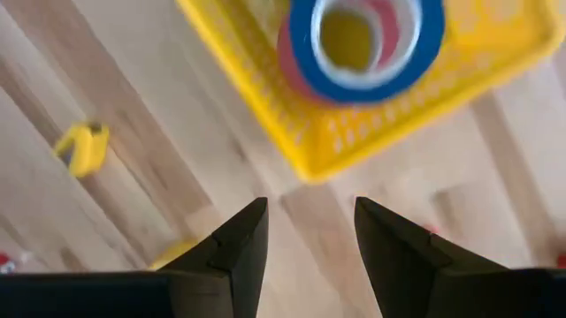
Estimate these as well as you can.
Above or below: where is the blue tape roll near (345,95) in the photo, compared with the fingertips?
Above
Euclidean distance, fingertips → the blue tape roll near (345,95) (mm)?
About 50 mm
